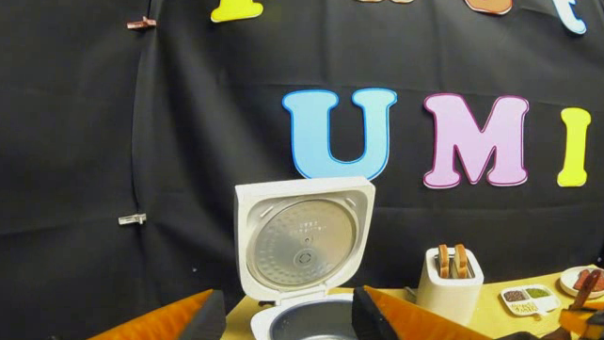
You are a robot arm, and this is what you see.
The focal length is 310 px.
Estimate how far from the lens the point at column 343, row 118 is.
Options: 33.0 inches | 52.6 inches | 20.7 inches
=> 33.0 inches
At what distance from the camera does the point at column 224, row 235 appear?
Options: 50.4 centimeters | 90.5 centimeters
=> 90.5 centimeters
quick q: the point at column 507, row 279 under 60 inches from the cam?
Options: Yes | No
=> Yes
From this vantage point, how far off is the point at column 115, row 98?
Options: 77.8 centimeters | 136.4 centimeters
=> 77.8 centimeters
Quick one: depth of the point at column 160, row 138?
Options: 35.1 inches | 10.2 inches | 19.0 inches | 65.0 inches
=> 35.1 inches
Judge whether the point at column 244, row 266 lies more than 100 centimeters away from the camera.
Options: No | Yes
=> No
